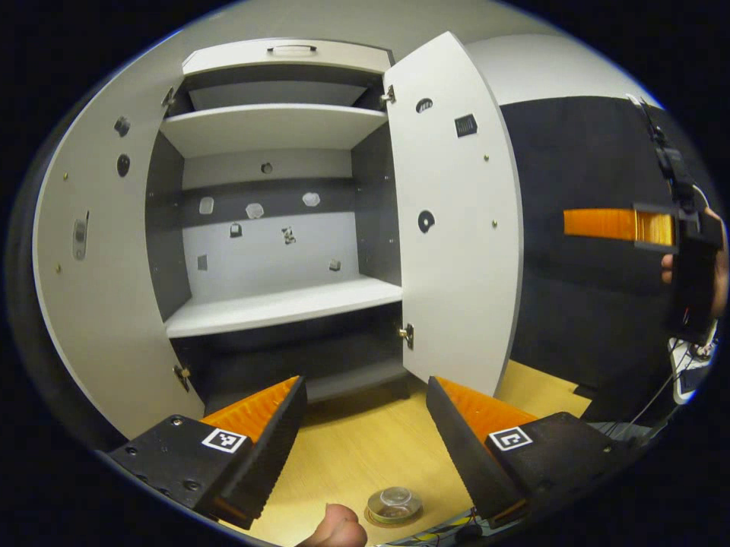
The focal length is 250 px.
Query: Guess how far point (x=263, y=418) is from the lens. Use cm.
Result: 8.9
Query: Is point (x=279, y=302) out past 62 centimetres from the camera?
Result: no
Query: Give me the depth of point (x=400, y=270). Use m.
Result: 0.512
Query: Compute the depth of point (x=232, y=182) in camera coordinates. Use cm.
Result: 54.1
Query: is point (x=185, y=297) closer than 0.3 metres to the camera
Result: no
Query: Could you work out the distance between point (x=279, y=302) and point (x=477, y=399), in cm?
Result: 42.9
